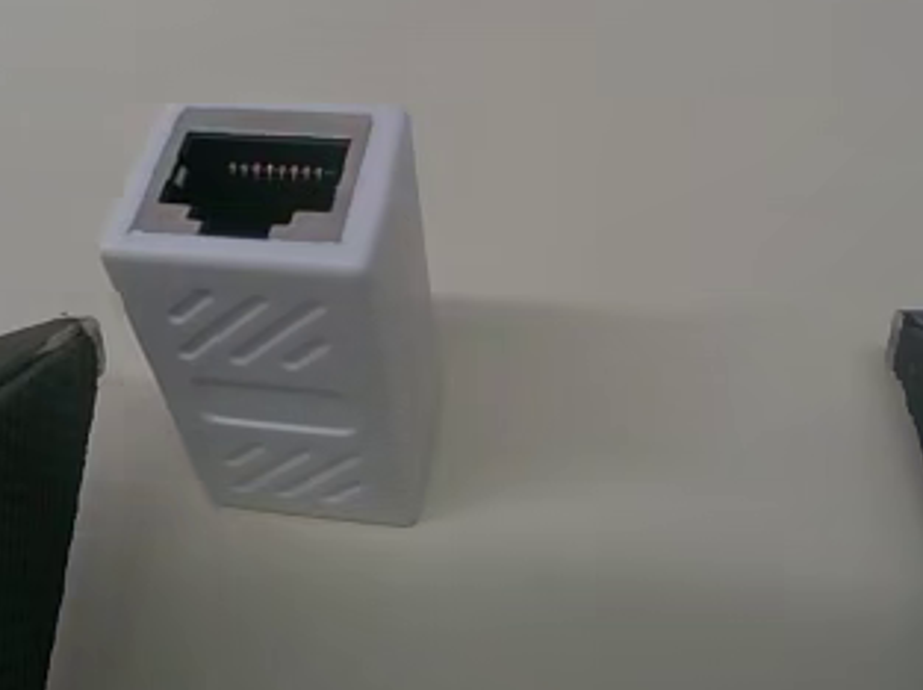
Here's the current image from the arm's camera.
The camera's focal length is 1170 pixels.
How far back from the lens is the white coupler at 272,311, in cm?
9.1cm
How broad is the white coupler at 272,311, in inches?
1.0in
